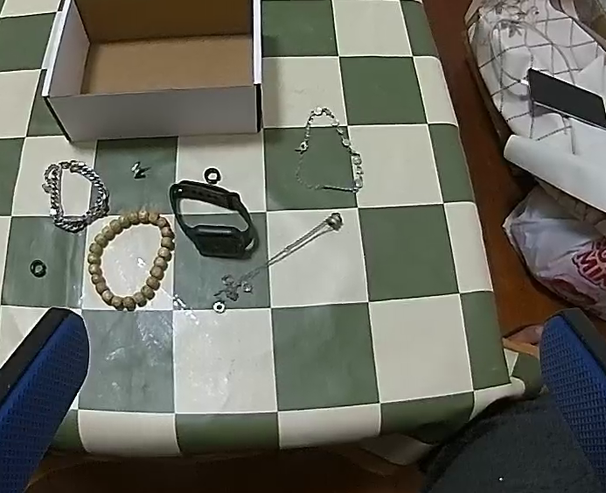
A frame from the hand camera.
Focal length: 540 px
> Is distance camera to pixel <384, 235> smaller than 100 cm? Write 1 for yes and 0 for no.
1
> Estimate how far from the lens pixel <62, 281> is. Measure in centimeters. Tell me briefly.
40.5 cm.
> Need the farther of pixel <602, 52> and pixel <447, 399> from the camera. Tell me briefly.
Pixel <602, 52> is more distant.
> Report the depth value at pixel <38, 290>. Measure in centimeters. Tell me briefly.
40.1 cm from the camera.
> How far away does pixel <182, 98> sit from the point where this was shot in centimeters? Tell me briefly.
Looks like 40.1 cm.
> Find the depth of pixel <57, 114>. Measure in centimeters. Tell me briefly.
It's roughly 40.5 cm from the lens.
